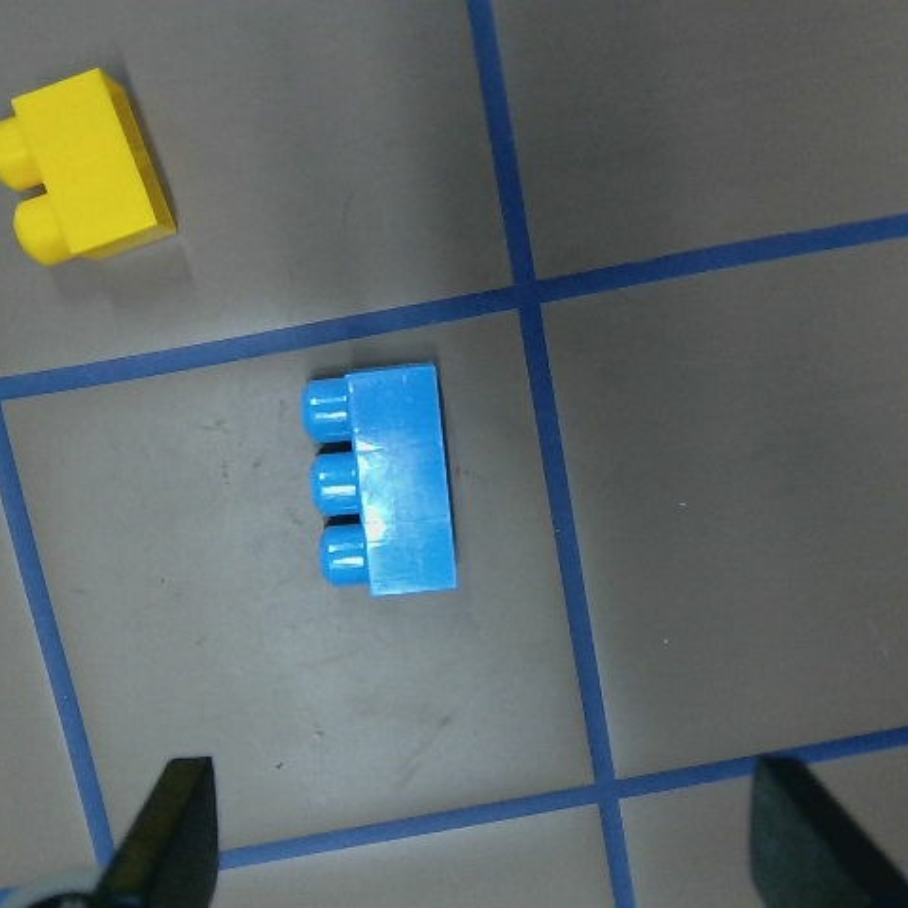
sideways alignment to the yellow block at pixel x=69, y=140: 15 cm to the left.
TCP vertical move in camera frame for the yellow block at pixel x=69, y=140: Up.
